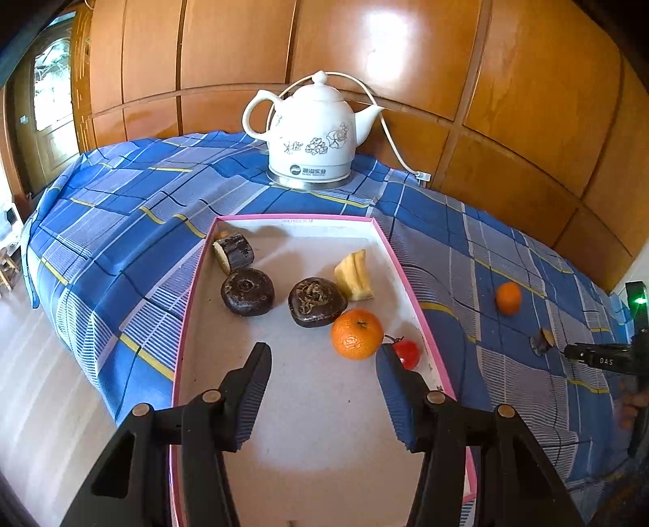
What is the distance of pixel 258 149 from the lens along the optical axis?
18.91 inches

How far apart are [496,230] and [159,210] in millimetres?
610

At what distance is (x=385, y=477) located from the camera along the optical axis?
0.130m

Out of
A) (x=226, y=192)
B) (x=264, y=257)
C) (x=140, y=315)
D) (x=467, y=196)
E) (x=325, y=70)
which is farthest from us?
(x=467, y=196)

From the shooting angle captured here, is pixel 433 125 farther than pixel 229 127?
No

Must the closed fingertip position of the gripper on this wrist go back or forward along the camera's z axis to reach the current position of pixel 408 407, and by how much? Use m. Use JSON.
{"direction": "back", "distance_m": 0.058}

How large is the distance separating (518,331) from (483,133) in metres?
0.407

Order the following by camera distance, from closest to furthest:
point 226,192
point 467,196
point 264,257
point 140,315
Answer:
point 140,315 < point 264,257 < point 226,192 < point 467,196

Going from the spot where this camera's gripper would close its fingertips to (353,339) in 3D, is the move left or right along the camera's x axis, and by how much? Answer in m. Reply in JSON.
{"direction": "right", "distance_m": 0.022}

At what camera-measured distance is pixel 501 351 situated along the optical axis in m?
0.220

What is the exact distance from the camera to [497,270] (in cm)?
32.4

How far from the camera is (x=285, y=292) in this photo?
0.766 ft

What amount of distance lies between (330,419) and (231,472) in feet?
0.266

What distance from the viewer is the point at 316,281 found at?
21.4cm

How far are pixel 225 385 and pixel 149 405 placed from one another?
3.1 centimetres

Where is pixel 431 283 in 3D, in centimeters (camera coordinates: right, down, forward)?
(11.3, 0.0, 24.3)

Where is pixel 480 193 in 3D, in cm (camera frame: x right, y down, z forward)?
(36.4, -20.6, 46.3)

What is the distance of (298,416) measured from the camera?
157mm

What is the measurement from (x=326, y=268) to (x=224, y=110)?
59.5 centimetres

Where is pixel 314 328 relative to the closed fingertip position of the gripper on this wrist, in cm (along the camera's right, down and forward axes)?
(-0.7, 0.4, 7.9)

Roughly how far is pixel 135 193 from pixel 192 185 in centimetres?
13.7

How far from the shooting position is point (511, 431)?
50mm

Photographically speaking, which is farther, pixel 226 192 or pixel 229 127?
pixel 229 127

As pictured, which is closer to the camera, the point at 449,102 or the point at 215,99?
the point at 449,102

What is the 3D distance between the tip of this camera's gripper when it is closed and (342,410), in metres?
0.068

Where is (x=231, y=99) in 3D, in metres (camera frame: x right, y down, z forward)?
(-0.241, -0.487, 0.498)

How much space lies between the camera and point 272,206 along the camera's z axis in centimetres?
33.4
